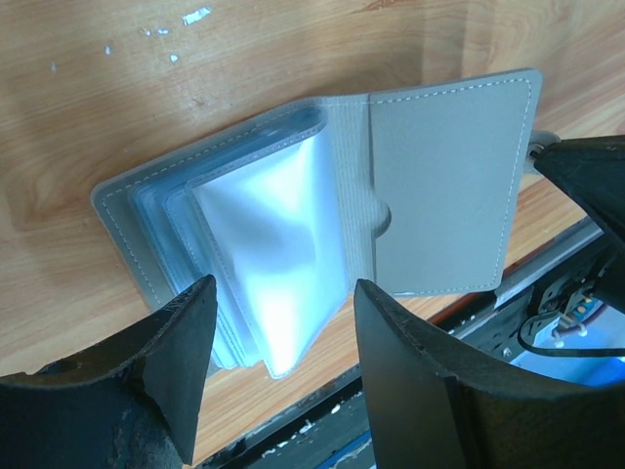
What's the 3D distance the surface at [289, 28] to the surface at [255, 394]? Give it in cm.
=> Best guess: 17.7 cm.
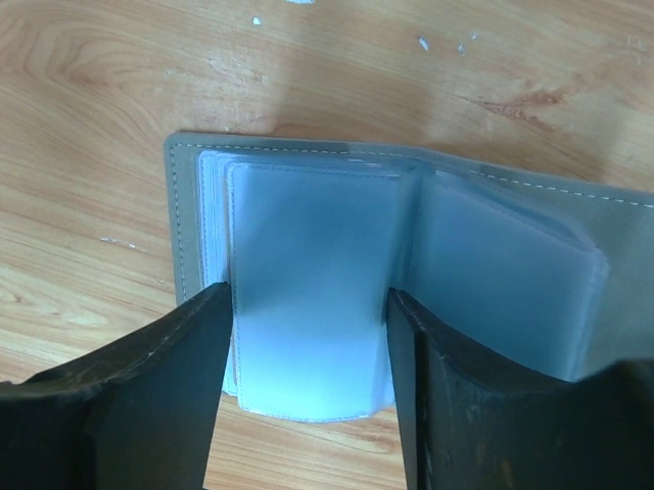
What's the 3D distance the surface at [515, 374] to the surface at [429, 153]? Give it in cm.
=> Best guess: 8.1 cm.
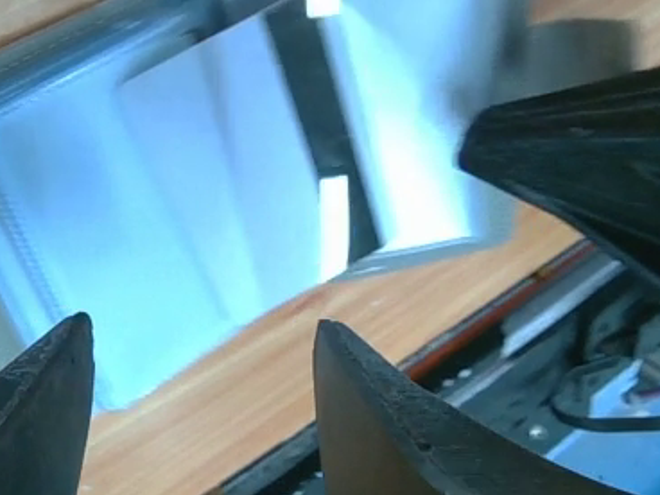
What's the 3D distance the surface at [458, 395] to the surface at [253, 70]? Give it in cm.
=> Best guess: 22.8 cm.
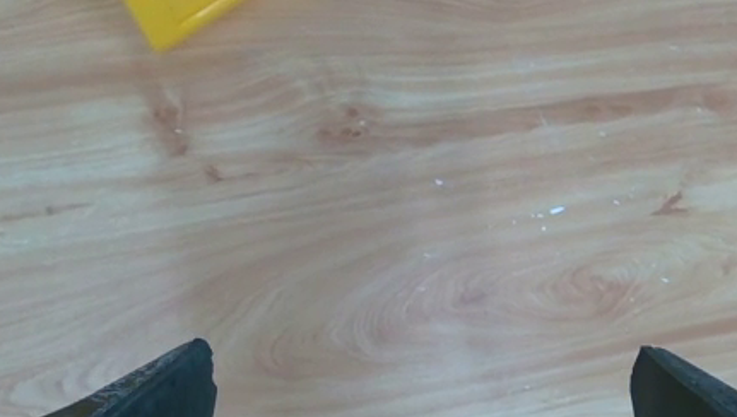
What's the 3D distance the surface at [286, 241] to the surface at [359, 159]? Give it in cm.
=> Best guess: 5.8 cm.
